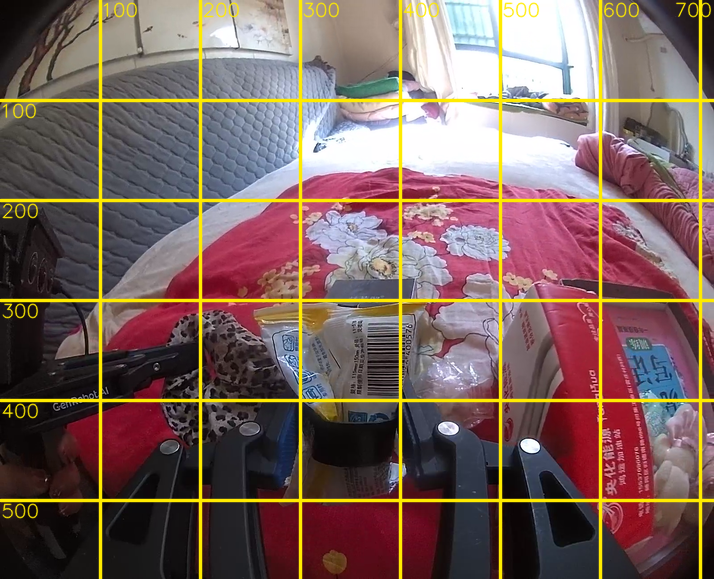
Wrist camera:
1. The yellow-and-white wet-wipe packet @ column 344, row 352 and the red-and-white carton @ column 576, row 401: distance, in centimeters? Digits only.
11.5
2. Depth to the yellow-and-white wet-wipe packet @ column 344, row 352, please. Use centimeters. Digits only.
10.0
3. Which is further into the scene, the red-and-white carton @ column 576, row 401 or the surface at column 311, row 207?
surface at column 311, row 207
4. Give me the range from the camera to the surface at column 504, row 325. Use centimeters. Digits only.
23.7
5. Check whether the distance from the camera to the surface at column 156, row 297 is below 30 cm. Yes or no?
no
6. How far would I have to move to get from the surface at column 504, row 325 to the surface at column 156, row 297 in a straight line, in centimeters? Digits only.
49.6
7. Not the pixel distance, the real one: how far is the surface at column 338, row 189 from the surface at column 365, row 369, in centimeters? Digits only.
55.4
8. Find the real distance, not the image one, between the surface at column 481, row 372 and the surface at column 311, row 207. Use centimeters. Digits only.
45.2
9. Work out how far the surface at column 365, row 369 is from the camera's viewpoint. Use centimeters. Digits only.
9.7
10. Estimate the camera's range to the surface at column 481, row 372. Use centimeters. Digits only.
20.5
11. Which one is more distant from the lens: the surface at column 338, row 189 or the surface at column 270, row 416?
surface at column 338, row 189
